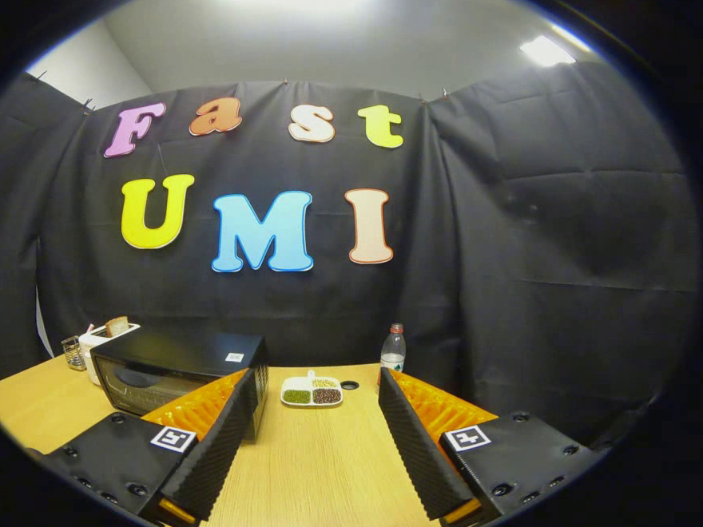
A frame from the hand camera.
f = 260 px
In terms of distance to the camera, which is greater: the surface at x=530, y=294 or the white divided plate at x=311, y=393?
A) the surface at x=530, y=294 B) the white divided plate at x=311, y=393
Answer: A)
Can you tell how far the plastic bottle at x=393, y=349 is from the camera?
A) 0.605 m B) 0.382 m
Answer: A)
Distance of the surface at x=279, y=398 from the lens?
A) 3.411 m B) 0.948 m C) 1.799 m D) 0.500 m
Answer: D)
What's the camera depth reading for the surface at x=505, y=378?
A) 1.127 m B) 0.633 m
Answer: B)
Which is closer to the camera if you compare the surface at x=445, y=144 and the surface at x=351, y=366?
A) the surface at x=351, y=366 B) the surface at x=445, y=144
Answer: A)
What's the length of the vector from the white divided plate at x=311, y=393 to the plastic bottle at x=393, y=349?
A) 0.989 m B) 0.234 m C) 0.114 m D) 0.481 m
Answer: B)
